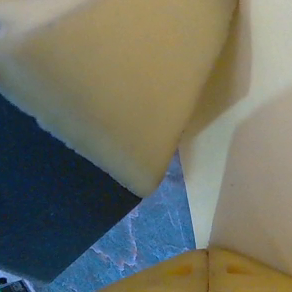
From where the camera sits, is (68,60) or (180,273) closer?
(68,60)

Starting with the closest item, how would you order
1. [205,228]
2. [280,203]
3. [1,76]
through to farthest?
[1,76], [280,203], [205,228]

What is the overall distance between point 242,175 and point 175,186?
27 mm

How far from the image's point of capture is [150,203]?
4.59 inches

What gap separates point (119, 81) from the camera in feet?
0.178

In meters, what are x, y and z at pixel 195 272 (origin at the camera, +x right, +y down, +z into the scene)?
(0.010, 0.025, 0.079)

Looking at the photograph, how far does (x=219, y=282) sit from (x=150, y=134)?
32 millimetres

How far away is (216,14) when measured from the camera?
0.062 meters

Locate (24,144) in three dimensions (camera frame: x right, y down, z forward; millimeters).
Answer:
(-16, 0, 55)

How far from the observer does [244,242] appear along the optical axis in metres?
0.083

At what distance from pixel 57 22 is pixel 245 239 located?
2.30 inches

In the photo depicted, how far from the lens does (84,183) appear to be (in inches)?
2.49

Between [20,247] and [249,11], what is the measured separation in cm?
5.7

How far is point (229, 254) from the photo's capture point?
0.085 meters

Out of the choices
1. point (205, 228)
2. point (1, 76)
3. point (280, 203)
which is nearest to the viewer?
point (1, 76)

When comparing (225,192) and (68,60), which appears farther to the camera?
(225,192)

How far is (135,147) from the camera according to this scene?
0.201ft

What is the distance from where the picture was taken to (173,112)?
0.206 ft

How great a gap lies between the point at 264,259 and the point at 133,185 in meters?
0.034

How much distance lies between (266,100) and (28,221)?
4.5 centimetres

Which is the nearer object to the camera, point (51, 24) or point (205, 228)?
point (51, 24)

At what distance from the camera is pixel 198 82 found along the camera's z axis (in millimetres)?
64

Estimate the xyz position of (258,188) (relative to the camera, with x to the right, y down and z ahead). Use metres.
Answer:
(0.022, 0.008, 0.075)
